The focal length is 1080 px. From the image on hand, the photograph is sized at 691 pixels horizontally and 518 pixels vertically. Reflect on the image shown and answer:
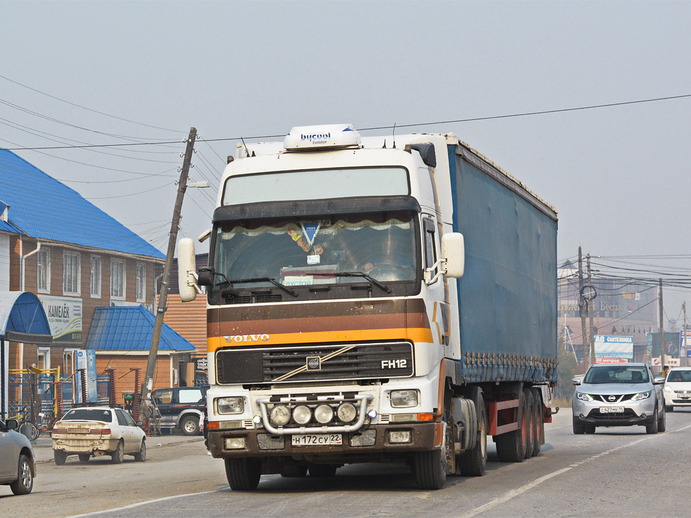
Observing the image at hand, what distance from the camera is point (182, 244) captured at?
11.8 metres

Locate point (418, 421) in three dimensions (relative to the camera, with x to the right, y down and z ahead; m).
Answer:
(0.77, 1.71, 11.29)

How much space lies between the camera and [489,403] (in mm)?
15922

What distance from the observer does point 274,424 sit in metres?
11.4

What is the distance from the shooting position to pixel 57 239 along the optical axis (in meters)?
39.2

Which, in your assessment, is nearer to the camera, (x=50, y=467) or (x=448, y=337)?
(x=448, y=337)

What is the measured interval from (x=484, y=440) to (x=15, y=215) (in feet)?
90.2

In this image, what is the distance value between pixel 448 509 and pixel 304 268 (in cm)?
292

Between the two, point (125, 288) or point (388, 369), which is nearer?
point (388, 369)

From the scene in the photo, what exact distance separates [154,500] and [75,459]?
17080 mm

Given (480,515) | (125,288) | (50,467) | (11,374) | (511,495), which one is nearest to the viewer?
(480,515)

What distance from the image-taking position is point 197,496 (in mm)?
12545

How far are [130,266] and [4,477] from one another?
30.9 metres

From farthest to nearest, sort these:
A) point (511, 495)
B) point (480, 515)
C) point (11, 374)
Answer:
point (11, 374) → point (511, 495) → point (480, 515)

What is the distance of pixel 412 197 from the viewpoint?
1175cm

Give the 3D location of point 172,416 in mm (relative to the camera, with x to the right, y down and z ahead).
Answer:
(-6311, 5732, 39361)

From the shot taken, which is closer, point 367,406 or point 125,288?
point 367,406

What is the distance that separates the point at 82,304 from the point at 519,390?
90.7 feet

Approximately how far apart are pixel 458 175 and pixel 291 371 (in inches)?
150

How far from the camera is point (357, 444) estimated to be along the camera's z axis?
11.3 m

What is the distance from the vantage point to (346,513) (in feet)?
33.7

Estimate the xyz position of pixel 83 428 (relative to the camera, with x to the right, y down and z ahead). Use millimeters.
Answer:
(-6304, 4096, 26001)

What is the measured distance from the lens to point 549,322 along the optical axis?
67.8ft
